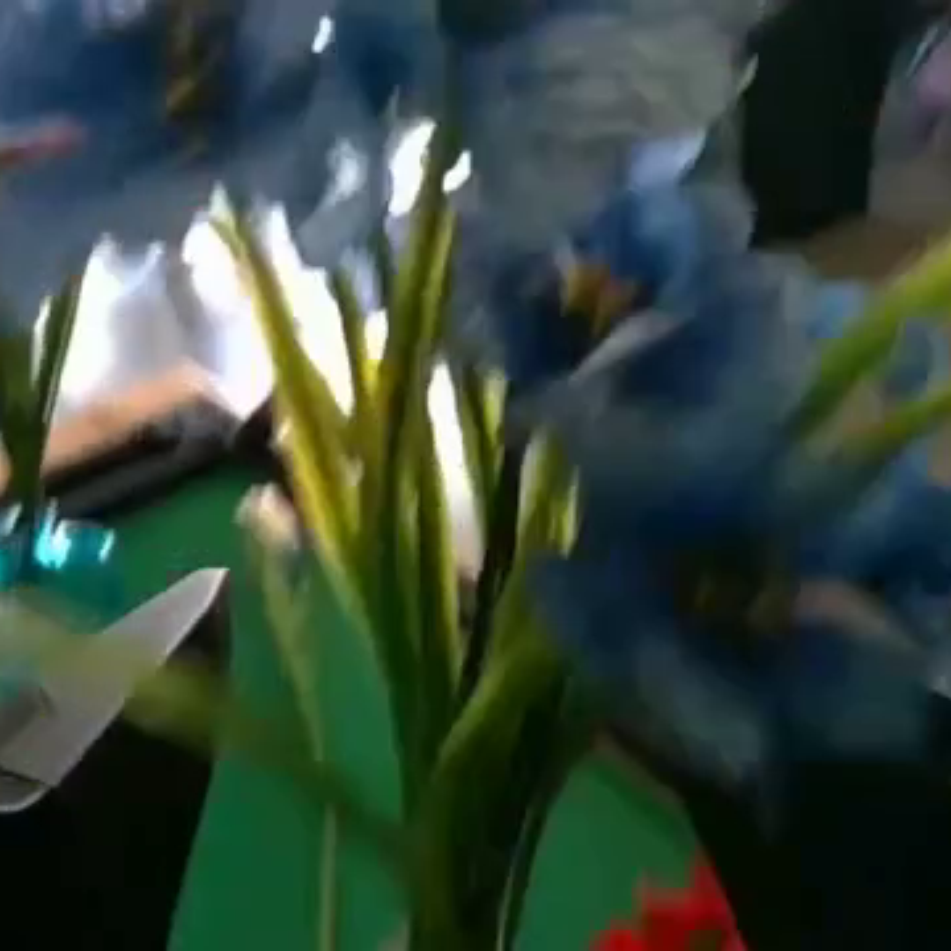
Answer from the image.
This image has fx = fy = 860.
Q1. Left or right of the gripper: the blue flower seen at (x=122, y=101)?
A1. Left

